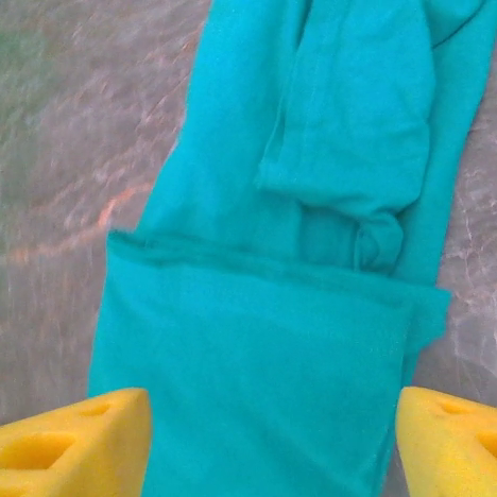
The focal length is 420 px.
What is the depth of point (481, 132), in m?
0.185
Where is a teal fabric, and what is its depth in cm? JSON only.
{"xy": [273, 305], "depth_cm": 18.3}
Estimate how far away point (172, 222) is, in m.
0.206
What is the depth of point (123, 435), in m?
0.079
